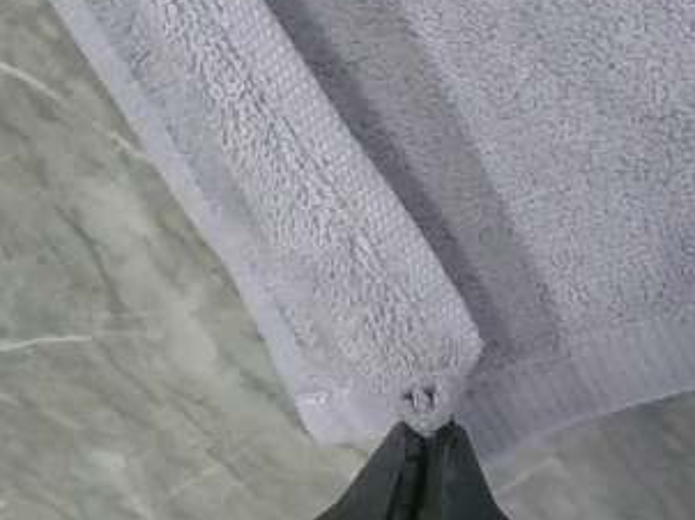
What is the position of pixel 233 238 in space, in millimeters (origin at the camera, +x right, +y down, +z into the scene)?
(-22, -4, 180)

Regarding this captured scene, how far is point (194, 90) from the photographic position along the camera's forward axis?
16.8cm

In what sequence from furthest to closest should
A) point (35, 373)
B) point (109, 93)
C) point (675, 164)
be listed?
point (35, 373) → point (109, 93) → point (675, 164)

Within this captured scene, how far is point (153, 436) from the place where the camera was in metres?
0.222

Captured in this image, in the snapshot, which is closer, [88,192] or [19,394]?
[88,192]

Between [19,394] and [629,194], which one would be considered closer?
[629,194]

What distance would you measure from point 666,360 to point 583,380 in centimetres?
1.7

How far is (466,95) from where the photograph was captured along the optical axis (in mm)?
163

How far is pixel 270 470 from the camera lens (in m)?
0.217

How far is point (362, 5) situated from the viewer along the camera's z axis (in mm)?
163

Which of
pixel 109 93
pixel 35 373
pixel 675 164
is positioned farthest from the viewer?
pixel 35 373

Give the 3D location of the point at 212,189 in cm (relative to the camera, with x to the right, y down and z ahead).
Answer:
(-2.5, -1.3, 17.6)

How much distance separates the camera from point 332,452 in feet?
0.689

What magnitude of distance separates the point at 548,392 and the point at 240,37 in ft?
0.288

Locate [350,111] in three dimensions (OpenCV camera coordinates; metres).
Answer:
(0.001, -0.027, 0.170)

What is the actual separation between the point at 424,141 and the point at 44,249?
91 millimetres

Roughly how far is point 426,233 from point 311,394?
0.047 metres

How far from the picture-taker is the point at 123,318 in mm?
210

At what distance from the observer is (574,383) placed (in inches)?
6.90

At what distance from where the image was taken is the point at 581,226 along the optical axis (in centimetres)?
16.6

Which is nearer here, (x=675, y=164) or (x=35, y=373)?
(x=675, y=164)

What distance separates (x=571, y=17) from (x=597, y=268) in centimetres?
4.6
